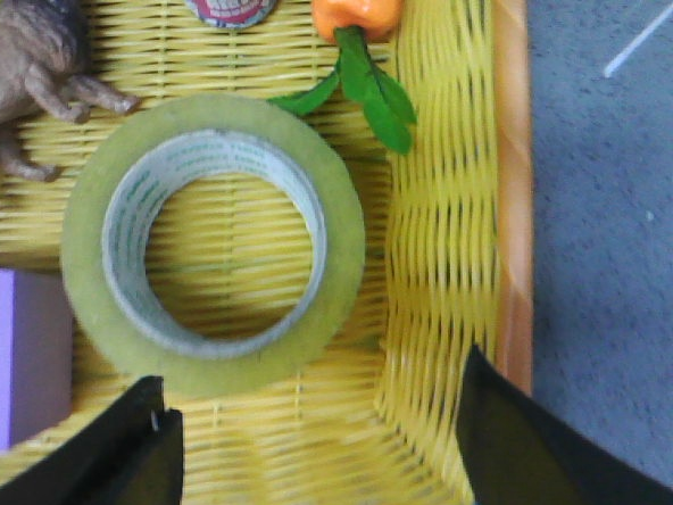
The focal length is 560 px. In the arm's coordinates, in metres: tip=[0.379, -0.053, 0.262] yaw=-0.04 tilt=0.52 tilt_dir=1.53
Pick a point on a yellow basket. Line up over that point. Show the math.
Yellow basket: pixel (340, 454)
Going straight down, the gripper lands at: (318, 379)
Gap right in the picture ≈ 0.008 m
Gap up in the picture ≈ -0.030 m
Picture right, in the arm's axes = (cos(yaw), sin(yaw)) = (cos(-0.04), sin(-0.04)) = (0.999, -0.040)
Picture up, in the arm's axes = (-sin(yaw), cos(yaw)) = (0.040, 0.999)
Move = gap right × picture right + gap up × picture up = 0.008 × (0.999, -0.040) + (-0.030) × (0.040, 0.999) = (0.007, -0.030) m
New position = tip + move = (0.379, -0.053) + (0.007, -0.030) = (0.386, -0.083) m
Length of the move = √(0.007² + (-0.030)²) = 0.031 m
Already lined up (within 0.02 m)? 0.031 ≥ 0.02, so no
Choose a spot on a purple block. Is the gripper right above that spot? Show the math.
Purple block: pixel (7, 317)
Going straight down, the gripper lands at: (318, 379)
Gap right in the picture ≈ -0.108 m
Gap up in the picture ≈ 0.027 m
Picture right, in the arm's axes = (cos(yaw), sin(yaw)) = (cos(-0.04), sin(-0.04)) = (0.999, -0.040)
Picture up, in the arm's axes = (-sin(yaw), cos(yaw)) = (0.040, 0.999)
Move = gap right × picture right + gap up × picture up = -0.108 × (0.999, -0.040) + 0.027 × (0.040, 0.999) = (-0.107, 0.031) m
New position = tip + move = (0.379, -0.053) + (-0.107, 0.031) = (0.272, -0.022) m
Length of the move = √((-0.107)² + 0.031²) = 0.111 m
Lined up (within 0.02 m)? 0.111 ≥ 0.02, so no
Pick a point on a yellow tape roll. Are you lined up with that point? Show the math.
Yellow tape roll: pixel (176, 142)
Going straight down, the gripper lands at: (318, 379)
Gap right in the picture ≈ -0.053 m
Gap up in the picture ≈ 0.093 m
Picture right, in the arm's axes = (cos(yaw), sin(yaw)) = (cos(-0.04), sin(-0.04)) = (0.999, -0.040)
Picture up, in the arm's axes = (-sin(yaw), cos(yaw)) = (0.040, 0.999)
Move = gap right × picture right + gap up × picture up = -0.053 × (0.999, -0.040) + 0.093 × (0.040, 0.999) = (-0.049, 0.095) m
New position = tip + move = (0.379, -0.053) + (-0.049, 0.095) = (0.330, 0.042) m
Length of the move = √((-0.049)² + 0.095²) = 0.107 m
Lined up (within 0.02 m)? 0.107 ≥ 0.02, so no
